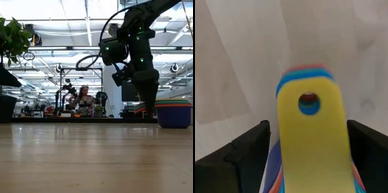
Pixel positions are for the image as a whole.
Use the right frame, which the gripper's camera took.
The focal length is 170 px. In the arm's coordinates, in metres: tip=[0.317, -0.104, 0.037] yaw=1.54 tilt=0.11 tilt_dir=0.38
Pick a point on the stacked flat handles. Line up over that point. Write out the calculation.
Stacked flat handles: at (314, 140)
Where the gripper would land: (307, 127)
Gap right in the picture ≈ 0.000 m
Gap up in the picture ≈ 0.013 m, after correcting for the viewing angle (in raw pixels, the point is below the landing spot)
Picture right, in the arm's axes = (cos(yaw), sin(yaw)) = (cos(1.54), sin(1.54)) = (0.031, 1.000)
Picture up, in the arm's axes = (-sin(yaw), cos(yaw)) = (-1.000, 0.031)
Move = gap right * picture right + gap up * picture up = 0.000 * (0.031, 1.000) + 0.013 * (-1.000, 0.031) = (-0.013, 0.000) m
New position = tip + move = (0.317, -0.104) + (-0.013, 0.000) = (0.304, -0.104) m
Length of the move = sqrt((-0.013)^2 + 0.000^2) = 0.013 m
Lined up before moving (within 0.02 m)? 0.013 < 0.02, so yes
